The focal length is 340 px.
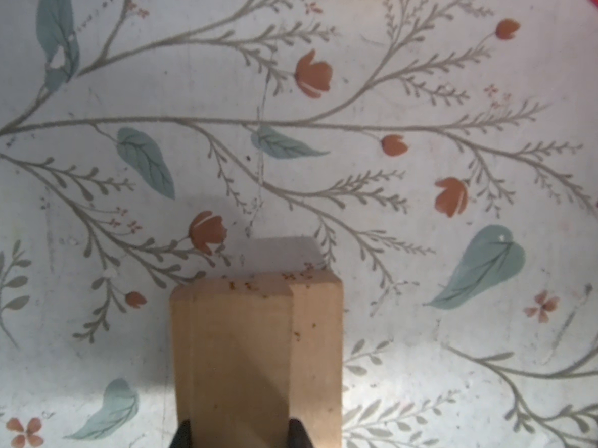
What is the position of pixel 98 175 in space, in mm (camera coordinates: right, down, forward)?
(-60, -14, 94)

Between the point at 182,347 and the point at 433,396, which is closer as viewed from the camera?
the point at 182,347

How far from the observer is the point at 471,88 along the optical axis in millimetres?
116

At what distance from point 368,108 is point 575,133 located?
0.219ft

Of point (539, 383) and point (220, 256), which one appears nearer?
point (220, 256)

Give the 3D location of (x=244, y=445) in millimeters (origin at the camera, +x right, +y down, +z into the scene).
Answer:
(-14, 53, 82)

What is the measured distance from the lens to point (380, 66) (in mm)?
109

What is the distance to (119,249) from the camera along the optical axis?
9.7 cm

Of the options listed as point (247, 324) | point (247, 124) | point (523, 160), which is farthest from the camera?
point (523, 160)

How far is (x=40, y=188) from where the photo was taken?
90 millimetres

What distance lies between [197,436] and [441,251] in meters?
0.09

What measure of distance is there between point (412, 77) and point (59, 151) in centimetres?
10.7

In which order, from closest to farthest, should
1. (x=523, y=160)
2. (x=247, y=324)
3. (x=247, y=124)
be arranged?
1. (x=247, y=324)
2. (x=247, y=124)
3. (x=523, y=160)

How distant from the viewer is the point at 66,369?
97 millimetres

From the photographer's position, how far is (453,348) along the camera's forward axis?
0.13 meters

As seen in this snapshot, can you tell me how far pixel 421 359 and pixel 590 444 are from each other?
0.07 metres

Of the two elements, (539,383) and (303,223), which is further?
(539,383)

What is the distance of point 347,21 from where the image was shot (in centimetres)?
10.6

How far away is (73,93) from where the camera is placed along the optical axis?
0.09 meters

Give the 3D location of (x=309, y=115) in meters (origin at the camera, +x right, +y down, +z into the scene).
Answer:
(0.002, -0.030, 0.106)

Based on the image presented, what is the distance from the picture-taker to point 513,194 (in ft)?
0.41

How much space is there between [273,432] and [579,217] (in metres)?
0.12

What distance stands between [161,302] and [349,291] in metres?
0.06
